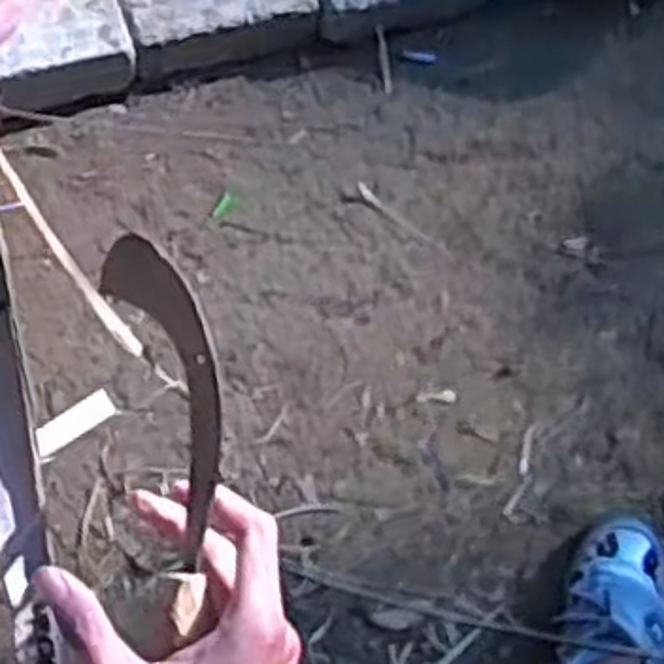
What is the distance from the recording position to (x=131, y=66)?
130.8 centimetres

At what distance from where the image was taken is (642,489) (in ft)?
3.900

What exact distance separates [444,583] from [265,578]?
621 millimetres

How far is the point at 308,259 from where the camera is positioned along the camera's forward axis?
1.281 metres

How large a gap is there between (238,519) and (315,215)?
80.3cm

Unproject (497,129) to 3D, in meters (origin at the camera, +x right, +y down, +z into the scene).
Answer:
(0.178, -0.220, 1.372)

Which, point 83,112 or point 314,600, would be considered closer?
point 314,600

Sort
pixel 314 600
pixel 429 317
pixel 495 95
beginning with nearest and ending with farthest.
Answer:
1. pixel 314 600
2. pixel 429 317
3. pixel 495 95

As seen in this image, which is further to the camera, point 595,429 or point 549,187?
point 549,187

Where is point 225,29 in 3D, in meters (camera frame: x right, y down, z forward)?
(-0.115, -0.325, 1.338)

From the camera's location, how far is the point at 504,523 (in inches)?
45.63

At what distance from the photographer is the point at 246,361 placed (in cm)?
124.8

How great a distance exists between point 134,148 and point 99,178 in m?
0.056

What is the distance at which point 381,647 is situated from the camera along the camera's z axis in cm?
107.9

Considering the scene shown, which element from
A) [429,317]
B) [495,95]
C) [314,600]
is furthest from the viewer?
[495,95]

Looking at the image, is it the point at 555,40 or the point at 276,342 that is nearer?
the point at 276,342

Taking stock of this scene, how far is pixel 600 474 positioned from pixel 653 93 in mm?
471

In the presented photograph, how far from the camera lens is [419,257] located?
1286 mm

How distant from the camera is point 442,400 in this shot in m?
1.200

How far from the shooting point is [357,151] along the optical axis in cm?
136.1

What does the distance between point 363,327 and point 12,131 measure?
44.2cm

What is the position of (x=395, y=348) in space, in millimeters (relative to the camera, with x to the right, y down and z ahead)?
(61, 16, 1228)

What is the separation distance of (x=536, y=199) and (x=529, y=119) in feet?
0.322
